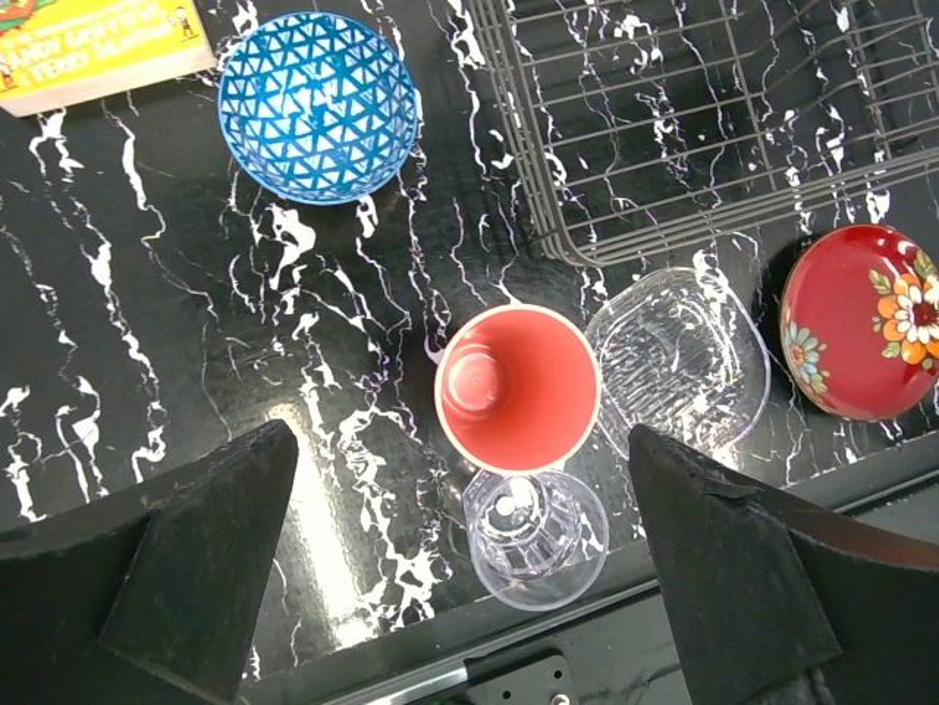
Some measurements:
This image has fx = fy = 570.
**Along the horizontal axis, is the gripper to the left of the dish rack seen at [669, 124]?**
yes

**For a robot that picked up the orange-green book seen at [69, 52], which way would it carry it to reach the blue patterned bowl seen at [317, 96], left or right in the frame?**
right

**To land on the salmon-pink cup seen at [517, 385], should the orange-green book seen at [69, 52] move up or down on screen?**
down

